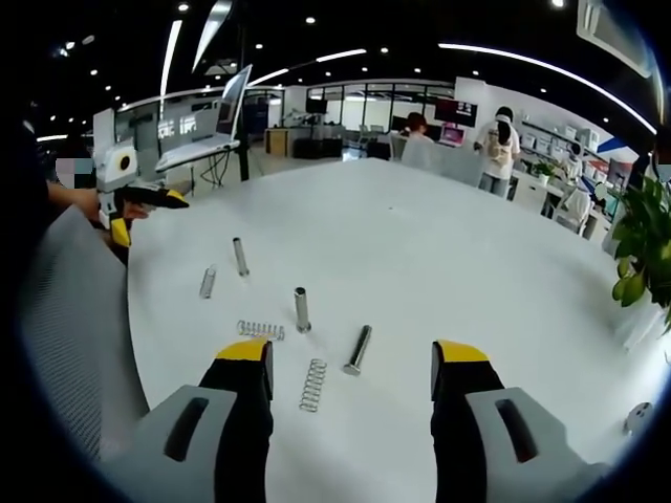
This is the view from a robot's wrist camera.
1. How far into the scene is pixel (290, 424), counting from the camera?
approximately 140 millimetres
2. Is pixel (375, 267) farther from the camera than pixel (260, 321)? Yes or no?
yes
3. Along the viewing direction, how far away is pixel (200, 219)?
approximately 451 millimetres
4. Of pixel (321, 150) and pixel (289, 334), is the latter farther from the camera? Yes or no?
no
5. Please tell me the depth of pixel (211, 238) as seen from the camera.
approximately 381 millimetres
